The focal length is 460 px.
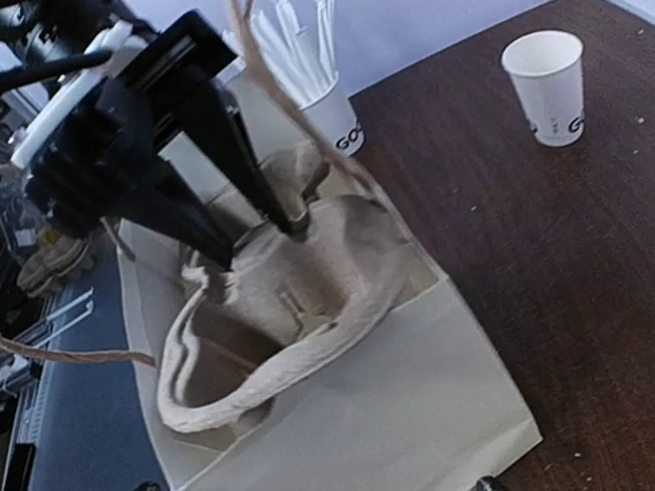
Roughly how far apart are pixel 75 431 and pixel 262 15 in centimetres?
66.2

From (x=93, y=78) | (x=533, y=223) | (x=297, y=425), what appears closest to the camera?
(x=93, y=78)

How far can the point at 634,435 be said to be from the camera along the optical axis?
271 millimetres

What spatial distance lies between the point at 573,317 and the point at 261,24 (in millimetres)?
521

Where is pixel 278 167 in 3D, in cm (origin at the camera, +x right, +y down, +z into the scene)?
(-2.6, -4.2, 24.0)

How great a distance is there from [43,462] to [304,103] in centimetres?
67.6

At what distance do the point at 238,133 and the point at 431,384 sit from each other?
0.424ft

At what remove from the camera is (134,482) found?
46.5 cm

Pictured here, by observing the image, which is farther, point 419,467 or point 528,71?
point 528,71

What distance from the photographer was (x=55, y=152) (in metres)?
0.095

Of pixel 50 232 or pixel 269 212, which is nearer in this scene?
pixel 269 212

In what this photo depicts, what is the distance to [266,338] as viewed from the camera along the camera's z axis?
0.202 m

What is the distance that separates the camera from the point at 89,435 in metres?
0.555

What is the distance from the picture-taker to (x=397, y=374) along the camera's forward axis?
0.164 metres

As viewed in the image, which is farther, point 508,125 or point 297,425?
point 508,125

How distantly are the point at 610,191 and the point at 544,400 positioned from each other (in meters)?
0.230

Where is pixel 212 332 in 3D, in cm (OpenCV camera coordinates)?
(-4.9, 3.7, 19.0)

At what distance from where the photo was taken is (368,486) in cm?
21.5

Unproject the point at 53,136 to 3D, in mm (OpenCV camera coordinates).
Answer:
(-68, -28, 97)

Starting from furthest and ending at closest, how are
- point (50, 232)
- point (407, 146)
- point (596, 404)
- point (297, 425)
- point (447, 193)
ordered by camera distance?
point (50, 232) → point (407, 146) → point (447, 193) → point (596, 404) → point (297, 425)

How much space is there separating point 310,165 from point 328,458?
5.56 inches

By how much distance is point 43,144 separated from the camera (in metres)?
0.098

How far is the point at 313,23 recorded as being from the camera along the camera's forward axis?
2.204ft
